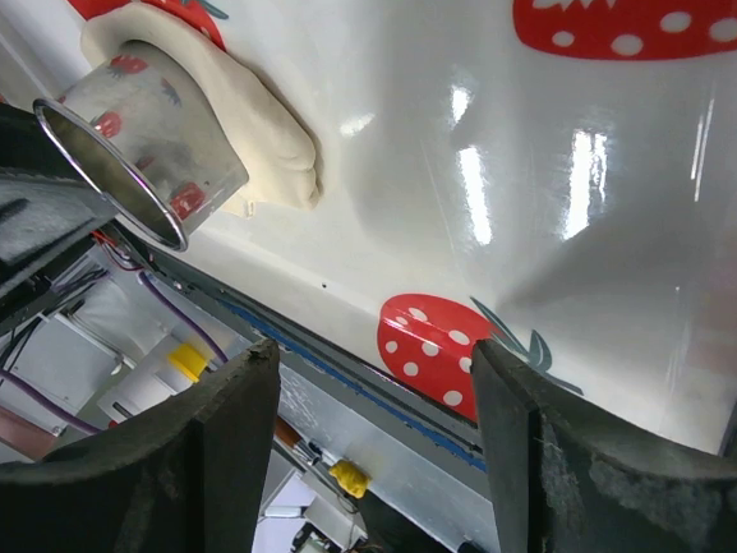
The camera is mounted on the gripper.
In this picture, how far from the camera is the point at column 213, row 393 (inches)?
Somewhere near 3.9in.
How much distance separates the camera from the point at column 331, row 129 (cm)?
Estimated at 14.0cm.
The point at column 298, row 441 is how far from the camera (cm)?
I'd estimate 82.1cm.
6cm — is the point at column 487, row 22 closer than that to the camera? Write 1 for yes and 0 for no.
0
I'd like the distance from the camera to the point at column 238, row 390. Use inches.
It's 4.1in away.
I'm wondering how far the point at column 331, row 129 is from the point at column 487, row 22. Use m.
Looks like 0.060m.
